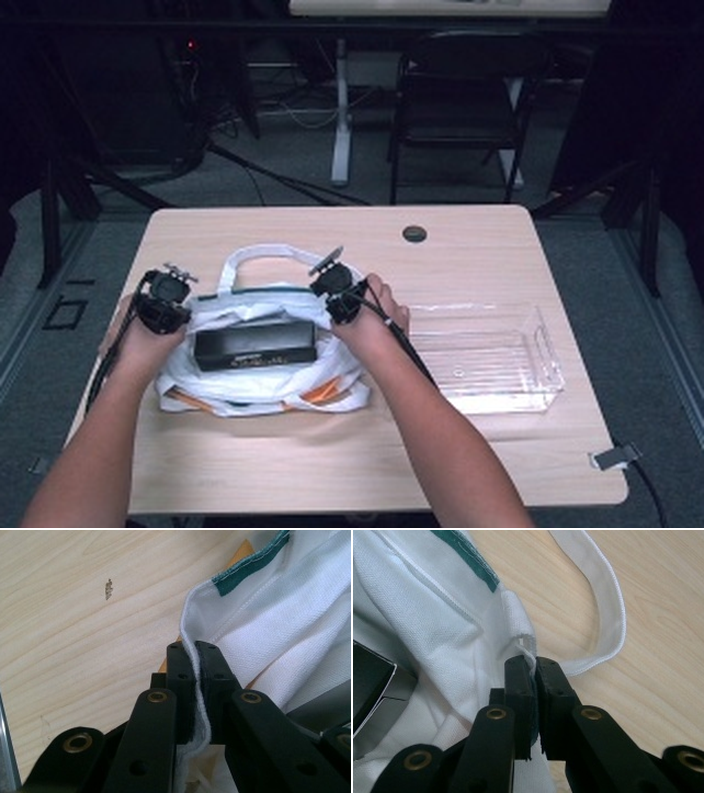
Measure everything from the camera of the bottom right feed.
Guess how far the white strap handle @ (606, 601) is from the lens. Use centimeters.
Maybe 19.4 centimeters.
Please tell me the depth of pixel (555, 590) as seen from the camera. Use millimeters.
Somewhere near 190 millimeters.
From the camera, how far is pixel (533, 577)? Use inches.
Close to 7.4 inches.
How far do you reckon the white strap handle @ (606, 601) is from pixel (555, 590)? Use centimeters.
Somewhere around 4.2 centimeters.
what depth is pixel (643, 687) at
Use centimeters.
Depth: 19.2 centimeters.
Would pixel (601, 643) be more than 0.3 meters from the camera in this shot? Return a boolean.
False
